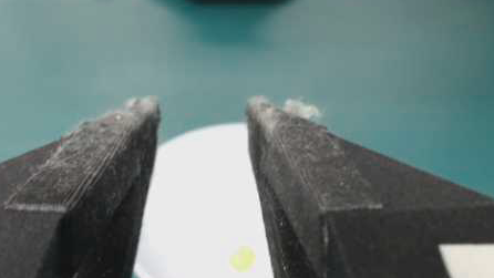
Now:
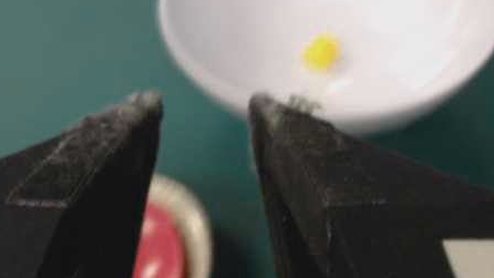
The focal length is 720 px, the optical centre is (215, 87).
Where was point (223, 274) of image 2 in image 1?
out of view
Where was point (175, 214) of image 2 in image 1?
out of view
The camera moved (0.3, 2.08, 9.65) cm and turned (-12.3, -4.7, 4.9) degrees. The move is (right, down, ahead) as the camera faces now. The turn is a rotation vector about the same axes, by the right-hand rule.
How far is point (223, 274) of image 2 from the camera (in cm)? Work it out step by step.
In image 1: out of view, so can't triangulate
Depth by eye ≈ 31.0 cm
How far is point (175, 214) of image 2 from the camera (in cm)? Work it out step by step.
In image 1: out of view, so can't triangulate
Depth by eye ≈ 30.2 cm
